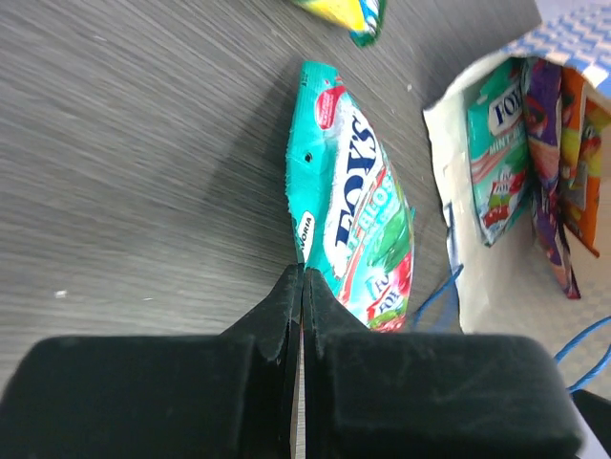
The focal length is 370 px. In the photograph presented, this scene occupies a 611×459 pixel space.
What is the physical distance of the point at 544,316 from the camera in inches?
17.67

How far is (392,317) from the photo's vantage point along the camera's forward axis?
0.766 feet

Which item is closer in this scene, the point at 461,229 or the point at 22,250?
the point at 22,250

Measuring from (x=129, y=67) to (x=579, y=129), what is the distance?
401 millimetres

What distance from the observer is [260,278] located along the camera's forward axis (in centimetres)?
22.3

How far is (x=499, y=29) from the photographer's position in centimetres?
37.6

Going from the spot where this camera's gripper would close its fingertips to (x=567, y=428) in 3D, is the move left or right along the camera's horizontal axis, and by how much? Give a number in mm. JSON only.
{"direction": "right", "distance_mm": 24}

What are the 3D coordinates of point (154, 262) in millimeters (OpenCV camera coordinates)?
(-73, 15, 180)

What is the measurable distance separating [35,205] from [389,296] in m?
0.18

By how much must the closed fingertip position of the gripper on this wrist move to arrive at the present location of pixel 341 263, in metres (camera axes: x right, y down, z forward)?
(0.019, -0.002, 0.027)

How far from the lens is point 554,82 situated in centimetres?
33.5

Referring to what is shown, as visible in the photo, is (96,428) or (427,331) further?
(427,331)

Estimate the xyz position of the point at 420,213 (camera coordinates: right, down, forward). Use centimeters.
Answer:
(10.1, -1.5, 32.9)

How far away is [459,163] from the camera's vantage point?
0.35 meters

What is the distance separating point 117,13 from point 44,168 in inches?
2.80

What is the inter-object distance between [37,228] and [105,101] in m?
0.06

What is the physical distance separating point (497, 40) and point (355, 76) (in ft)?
0.73

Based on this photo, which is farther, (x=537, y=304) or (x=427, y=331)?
(x=537, y=304)

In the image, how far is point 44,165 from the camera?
0.15 meters

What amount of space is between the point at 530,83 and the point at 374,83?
7.39 inches

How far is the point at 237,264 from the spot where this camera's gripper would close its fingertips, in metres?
0.07

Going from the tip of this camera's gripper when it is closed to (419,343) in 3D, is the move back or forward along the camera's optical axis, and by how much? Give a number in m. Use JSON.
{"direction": "back", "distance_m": 0.115}

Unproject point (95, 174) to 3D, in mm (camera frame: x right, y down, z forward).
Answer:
(-89, -24, 158)

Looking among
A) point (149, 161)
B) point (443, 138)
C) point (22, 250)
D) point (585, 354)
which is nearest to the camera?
point (22, 250)

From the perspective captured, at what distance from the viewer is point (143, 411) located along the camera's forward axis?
0.03 meters

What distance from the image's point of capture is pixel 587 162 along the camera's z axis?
0.39 metres

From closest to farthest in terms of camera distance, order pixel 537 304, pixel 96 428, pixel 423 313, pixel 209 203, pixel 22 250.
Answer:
pixel 96 428
pixel 22 250
pixel 209 203
pixel 423 313
pixel 537 304
